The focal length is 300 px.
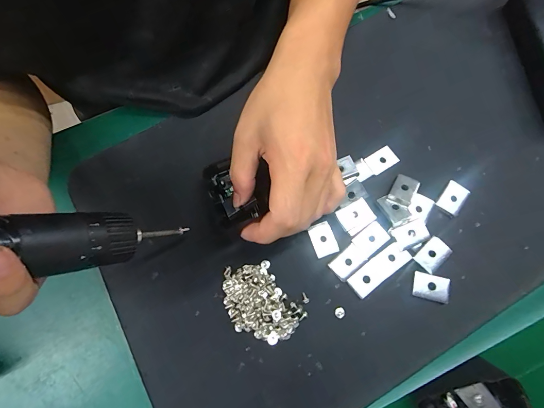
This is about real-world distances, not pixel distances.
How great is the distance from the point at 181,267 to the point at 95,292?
0.076 metres

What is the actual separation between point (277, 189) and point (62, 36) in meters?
0.194

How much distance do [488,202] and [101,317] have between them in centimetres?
35.0

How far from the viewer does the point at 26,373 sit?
0.243m

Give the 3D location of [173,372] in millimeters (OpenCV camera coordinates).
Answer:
(-77, 131, 235)

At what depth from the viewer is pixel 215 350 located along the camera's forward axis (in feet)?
0.783

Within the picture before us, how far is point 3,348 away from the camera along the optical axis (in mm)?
248

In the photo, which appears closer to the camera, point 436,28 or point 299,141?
point 299,141

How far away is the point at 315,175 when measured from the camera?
0.206 meters

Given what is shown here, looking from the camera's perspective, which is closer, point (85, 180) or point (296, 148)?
point (296, 148)

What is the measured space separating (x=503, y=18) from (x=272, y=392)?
17.04 inches

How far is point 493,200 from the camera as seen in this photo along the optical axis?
0.270 meters

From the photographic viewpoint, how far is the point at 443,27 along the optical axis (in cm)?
33.2

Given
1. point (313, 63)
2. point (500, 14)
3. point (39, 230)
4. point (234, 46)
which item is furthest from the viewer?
point (500, 14)

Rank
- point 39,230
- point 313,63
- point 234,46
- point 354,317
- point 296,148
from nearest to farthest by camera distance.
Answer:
point 39,230 → point 296,148 → point 313,63 → point 354,317 → point 234,46

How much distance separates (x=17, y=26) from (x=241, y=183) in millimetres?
184

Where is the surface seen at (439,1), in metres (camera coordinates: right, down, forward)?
(0.186, -0.226, 0.335)

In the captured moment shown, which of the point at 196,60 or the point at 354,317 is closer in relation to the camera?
the point at 354,317

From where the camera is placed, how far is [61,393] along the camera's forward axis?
238 mm

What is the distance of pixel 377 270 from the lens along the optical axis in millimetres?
249

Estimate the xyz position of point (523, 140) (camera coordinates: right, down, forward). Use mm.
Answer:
(240, -61, 287)

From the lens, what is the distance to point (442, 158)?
0.281 metres

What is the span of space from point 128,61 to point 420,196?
278 millimetres
